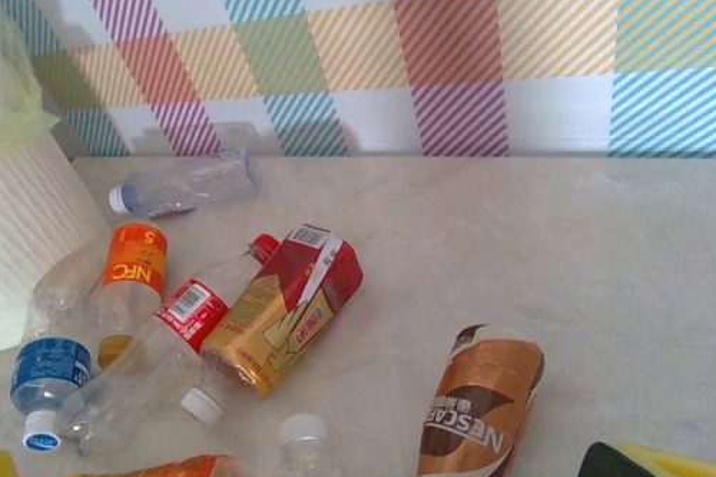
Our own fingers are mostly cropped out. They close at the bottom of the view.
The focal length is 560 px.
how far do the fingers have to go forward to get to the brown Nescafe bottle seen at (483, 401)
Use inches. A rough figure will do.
8 in

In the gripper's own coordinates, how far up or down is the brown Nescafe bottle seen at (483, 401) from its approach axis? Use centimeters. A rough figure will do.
Down: 15 cm

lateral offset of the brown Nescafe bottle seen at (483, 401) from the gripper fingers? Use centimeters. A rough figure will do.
Right: 11 cm

